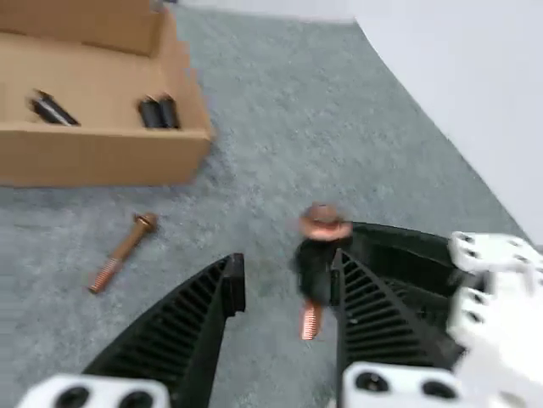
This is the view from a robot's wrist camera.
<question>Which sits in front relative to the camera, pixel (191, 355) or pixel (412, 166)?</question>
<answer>pixel (191, 355)</answer>
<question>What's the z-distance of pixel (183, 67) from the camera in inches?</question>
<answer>15.5</answer>
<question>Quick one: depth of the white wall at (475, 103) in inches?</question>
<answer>22.5</answer>
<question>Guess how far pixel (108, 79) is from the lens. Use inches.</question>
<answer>16.4</answer>
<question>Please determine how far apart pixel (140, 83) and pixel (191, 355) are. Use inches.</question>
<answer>15.6</answer>
